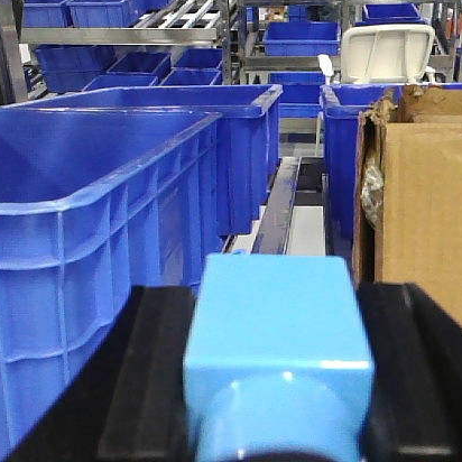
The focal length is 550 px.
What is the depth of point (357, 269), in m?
0.408
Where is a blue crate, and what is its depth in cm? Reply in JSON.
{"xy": [43, 210], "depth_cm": 25.7}
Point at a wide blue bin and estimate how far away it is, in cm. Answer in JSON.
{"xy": [247, 108], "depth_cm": 66.8}
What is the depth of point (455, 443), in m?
0.076
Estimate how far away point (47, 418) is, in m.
0.076
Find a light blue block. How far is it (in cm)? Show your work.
Location: (279, 363)
Edge pixels: (185, 358), (371, 358)
Apparent size = 371 − 185 = 186 px
Real size ≈ 2.9 cm
Distance from the camera = focal length × real size / apparent size = 550 × 2.9 / 186 = 8.6 cm
